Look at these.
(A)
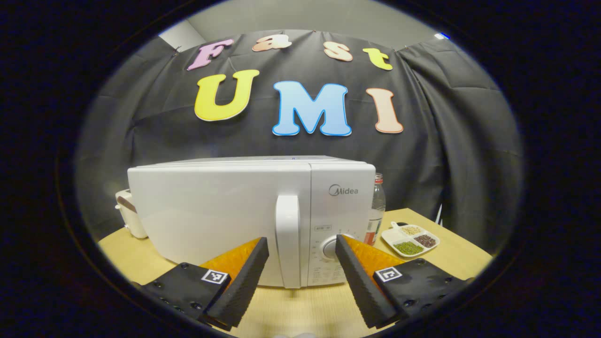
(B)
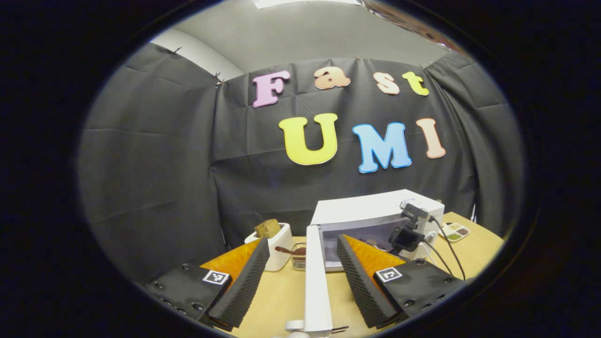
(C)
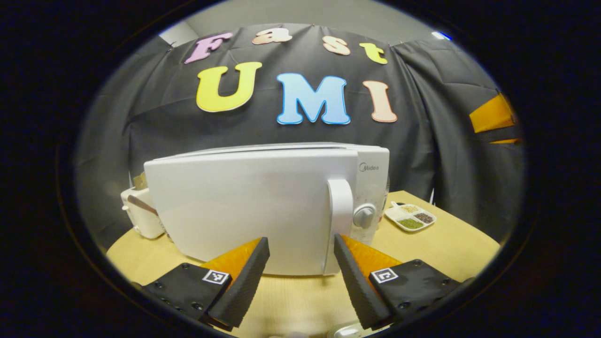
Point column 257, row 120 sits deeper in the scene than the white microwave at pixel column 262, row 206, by 18.0 inches.
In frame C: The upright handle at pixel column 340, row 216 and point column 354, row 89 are 31.5 inches apart.
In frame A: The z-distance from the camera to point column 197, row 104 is 21.5 inches.
